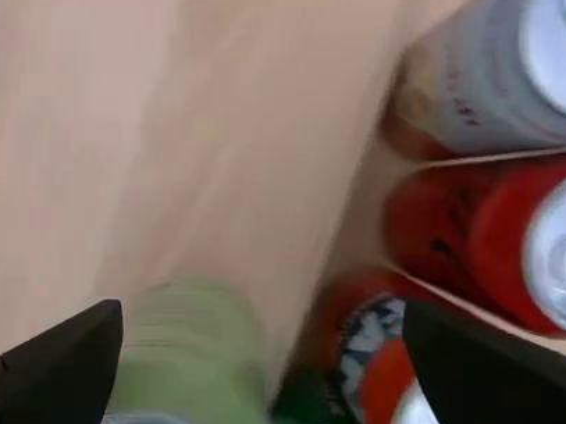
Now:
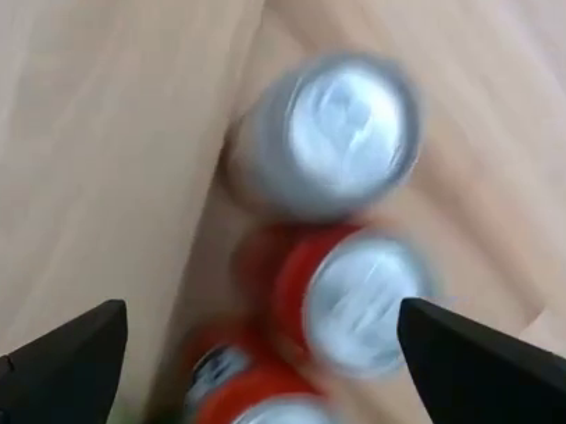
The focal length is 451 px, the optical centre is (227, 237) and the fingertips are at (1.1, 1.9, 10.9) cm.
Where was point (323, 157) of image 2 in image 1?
out of view
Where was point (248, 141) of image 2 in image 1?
[446, 63]
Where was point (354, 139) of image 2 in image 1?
out of view
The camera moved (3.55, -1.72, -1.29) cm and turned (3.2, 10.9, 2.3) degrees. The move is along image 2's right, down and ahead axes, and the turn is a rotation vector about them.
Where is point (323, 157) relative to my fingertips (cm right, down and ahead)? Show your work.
In image 1: out of view, so can't triangulate
Estimated depth ≈ 16.6 cm
Right of the camera = (x − centre x) × depth / focal length = (323 − 227) × 16.6 / 451 = 3.5 cm
Down from the camera = (y − centre y) × depth / focal length = (157 − 237) × 16.6 / 451 = -2.9 cm
From the fingertips = (right, down, depth) − fingertips = (3.5, -2.9, 16.6) − (1.1, 1.9, 10.9) = (2.4, -4.8, 5.7) cm
Between the fingers? no
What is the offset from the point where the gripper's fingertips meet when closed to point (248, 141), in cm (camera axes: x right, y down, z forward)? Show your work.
In image 1: (446, 63)
Lens distortion: small
With the camera's turn undone = (446, 63) rotated by (-3.2, -10.9, -2.3) degrees = (339, 96)
Parallax in x = 339 − 248 = 91 px
Pixels from centre = 339 − 227 = 112 px
Depth = (focal length × move right − pixels from centre × move ahead) / parallax = (451 × 3.55 − 112 × (-1.29)) / 91 = (1601.05 − (-144.48)) / 91 = 1745.53 / 91 = 19.2 cm
Right of the camera = (x − centre x) × depth / focal length = (248 − 227) × 19.2 / 451 = 0.9 cm
Down from the camera = (y − centre y) × depth / focal length = (141 − 237) × 19.2 / 451 = -4.1 cm
From the fingertips = (right, down, depth) − fingertips = (0.9, -4.1, 19.2) − (1.1, 1.9, 10.9) = (-0.2, -6.0, 8.3) cm
Between the fingers? no
